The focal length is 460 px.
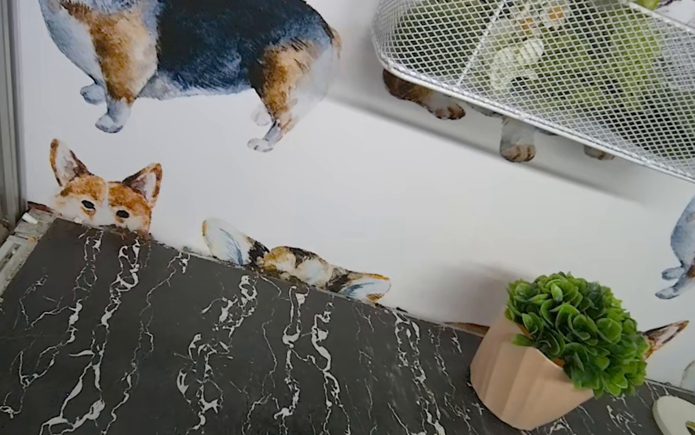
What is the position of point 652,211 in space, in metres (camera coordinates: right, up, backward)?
(0.393, 0.004, -0.668)

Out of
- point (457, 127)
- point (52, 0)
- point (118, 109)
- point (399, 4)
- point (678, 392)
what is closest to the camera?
point (399, 4)

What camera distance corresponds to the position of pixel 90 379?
0.414 meters

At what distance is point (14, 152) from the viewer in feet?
1.691

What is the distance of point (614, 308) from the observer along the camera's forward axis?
0.536 meters

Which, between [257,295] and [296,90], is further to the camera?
[257,295]

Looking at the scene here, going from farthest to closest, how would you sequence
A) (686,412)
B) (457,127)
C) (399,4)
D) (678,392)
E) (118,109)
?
(678,392)
(686,412)
(457,127)
(118,109)
(399,4)

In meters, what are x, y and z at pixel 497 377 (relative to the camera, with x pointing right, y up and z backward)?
(0.178, -0.184, -0.581)

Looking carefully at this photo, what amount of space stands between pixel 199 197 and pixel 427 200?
0.989 feet

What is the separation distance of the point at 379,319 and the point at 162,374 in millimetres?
315

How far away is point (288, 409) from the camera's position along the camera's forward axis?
485 millimetres

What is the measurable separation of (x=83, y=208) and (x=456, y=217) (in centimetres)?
50.7

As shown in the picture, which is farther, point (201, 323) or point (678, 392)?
point (678, 392)

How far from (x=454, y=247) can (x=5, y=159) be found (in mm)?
596

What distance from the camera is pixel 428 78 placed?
41.2 cm

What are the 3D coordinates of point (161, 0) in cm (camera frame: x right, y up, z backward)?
(-19.6, 21.1, -46.7)

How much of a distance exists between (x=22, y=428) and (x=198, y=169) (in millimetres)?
328

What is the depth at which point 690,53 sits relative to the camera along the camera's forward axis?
430mm

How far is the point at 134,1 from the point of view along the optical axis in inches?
18.26

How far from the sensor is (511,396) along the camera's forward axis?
1.880 feet

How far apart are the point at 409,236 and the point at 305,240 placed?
0.144 m

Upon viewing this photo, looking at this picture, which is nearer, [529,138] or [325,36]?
[325,36]

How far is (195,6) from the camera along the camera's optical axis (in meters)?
0.475
